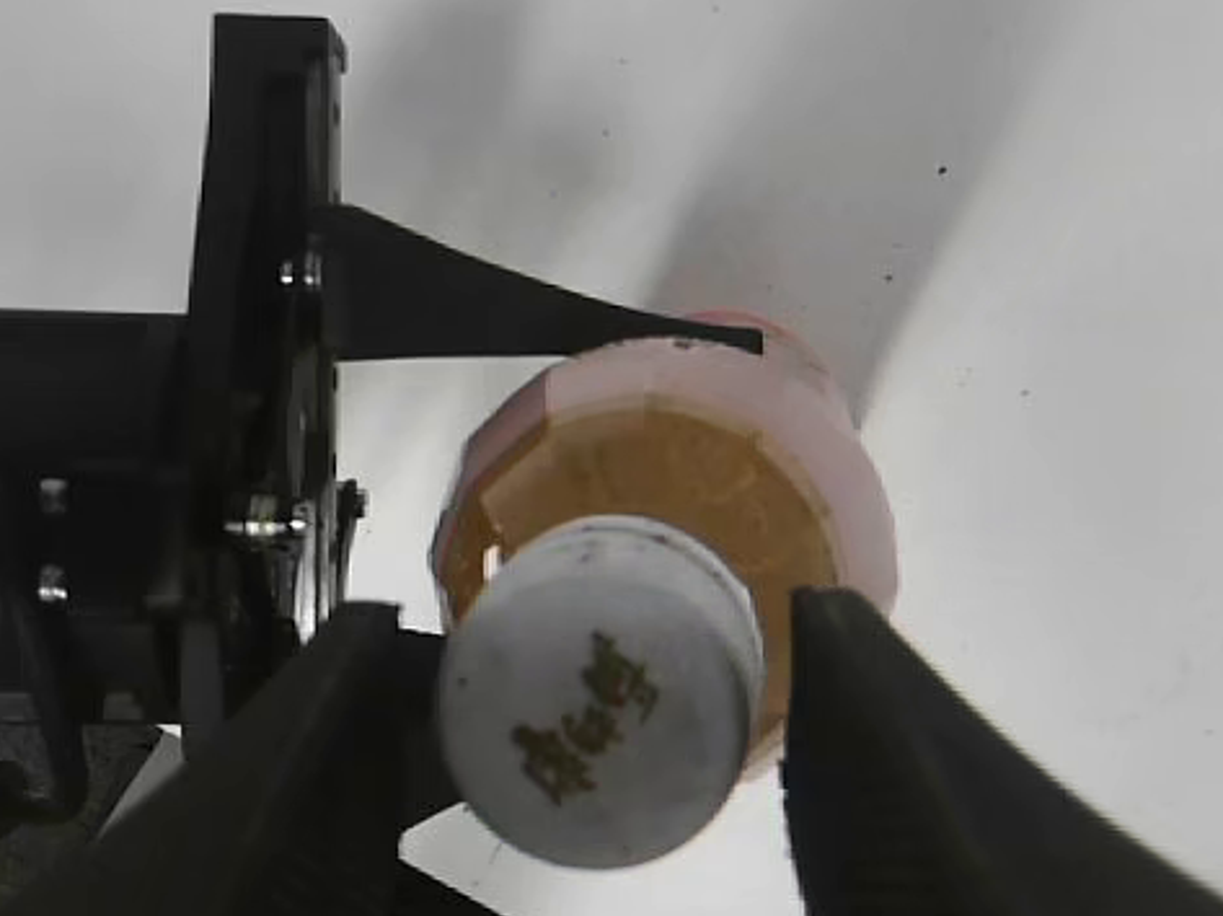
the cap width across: 29 mm
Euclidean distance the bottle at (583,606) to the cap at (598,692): 8 mm
